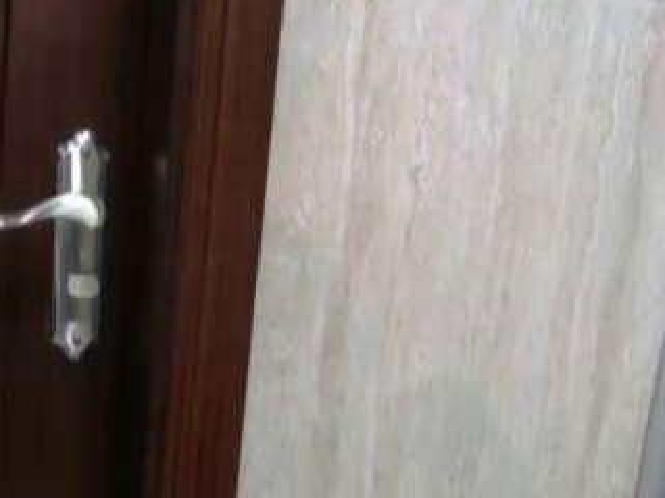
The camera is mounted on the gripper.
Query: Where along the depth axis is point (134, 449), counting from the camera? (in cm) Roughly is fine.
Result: 56 cm
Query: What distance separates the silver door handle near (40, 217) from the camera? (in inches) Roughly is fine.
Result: 21 in
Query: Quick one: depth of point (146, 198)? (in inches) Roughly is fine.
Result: 22 in
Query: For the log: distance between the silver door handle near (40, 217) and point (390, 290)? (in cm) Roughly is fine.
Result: 33 cm
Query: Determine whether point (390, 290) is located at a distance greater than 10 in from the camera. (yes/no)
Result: Yes
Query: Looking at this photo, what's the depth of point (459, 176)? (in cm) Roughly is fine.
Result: 70 cm
